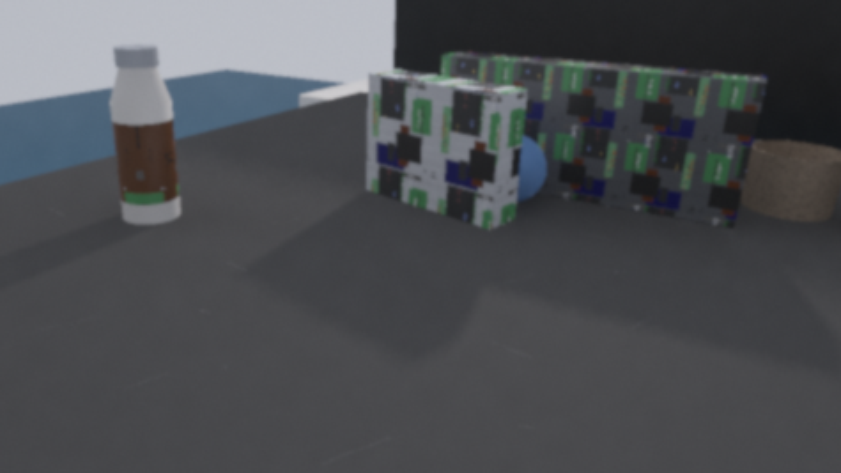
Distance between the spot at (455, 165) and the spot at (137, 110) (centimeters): 23.4
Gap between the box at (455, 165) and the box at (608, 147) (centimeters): 4.7
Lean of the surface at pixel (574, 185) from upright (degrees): 0
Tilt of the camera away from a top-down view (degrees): 68
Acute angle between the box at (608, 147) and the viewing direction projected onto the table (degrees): 65
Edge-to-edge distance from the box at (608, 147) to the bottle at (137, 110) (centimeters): 23.7
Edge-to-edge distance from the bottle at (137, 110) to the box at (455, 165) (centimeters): 15.8
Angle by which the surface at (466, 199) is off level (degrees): 90
